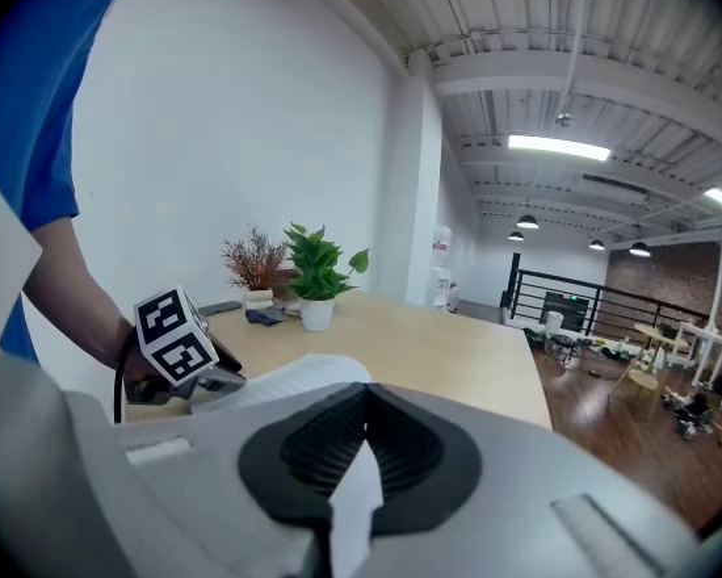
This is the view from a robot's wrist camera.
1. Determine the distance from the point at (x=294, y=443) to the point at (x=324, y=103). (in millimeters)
1344 mm.
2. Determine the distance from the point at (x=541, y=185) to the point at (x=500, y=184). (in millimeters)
986 mm.
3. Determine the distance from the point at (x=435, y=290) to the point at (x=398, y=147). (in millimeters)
1448 mm.
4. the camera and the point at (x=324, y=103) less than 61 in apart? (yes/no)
Yes.
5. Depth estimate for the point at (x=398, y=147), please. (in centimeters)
137.5 cm.
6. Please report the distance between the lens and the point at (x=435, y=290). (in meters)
2.065 m.
